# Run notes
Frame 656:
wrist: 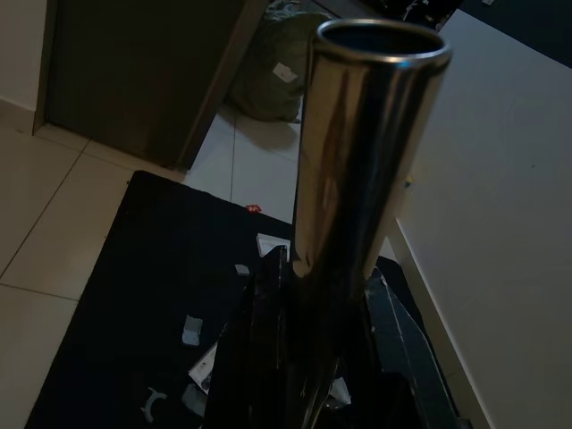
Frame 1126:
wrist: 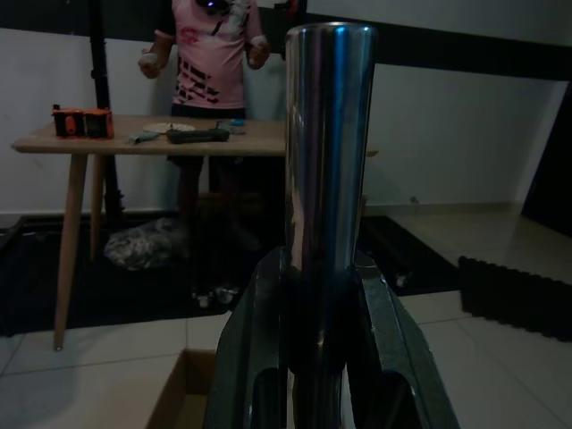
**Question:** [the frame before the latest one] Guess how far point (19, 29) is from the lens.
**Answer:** About 83.8cm.

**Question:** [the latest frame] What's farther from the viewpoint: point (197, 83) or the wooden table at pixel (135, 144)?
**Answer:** Point (197, 83).

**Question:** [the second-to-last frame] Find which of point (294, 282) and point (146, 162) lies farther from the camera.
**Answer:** Point (146, 162).

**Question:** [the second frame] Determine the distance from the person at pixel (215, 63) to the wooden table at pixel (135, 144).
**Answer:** About 59.8cm.

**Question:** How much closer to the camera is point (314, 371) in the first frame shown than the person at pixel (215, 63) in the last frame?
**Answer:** 131.3cm.

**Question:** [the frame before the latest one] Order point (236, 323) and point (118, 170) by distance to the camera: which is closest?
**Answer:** Point (236, 323).

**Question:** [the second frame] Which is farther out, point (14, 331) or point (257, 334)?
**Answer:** Point (14, 331).

